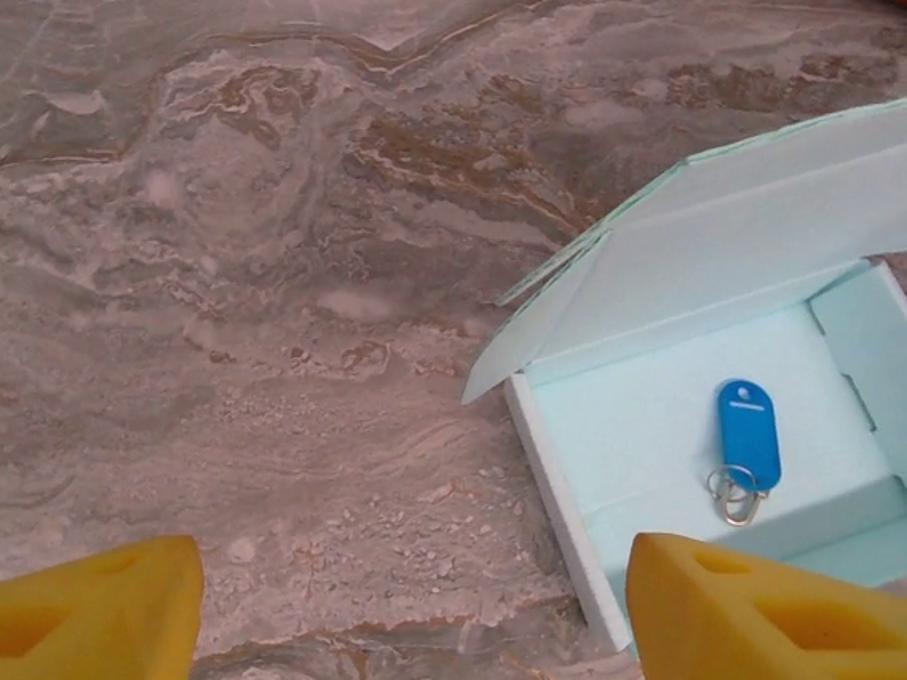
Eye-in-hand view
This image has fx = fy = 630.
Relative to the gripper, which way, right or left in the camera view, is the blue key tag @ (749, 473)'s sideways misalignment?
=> right
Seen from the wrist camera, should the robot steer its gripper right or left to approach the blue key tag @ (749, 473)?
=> right
